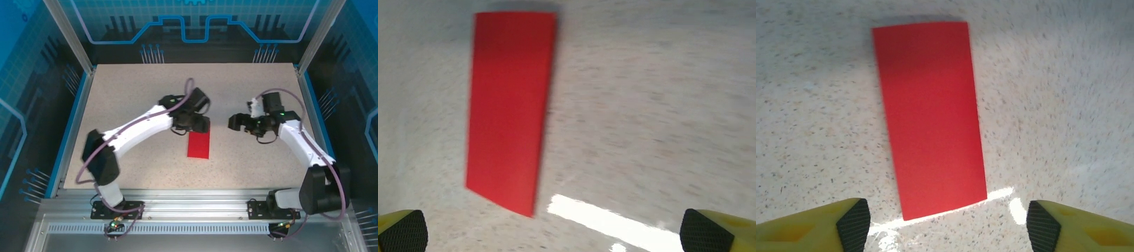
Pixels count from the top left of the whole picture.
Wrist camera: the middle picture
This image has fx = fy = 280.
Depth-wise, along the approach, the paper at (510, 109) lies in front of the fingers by 7.3 inches.
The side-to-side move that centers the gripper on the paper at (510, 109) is 1.6 inches left.
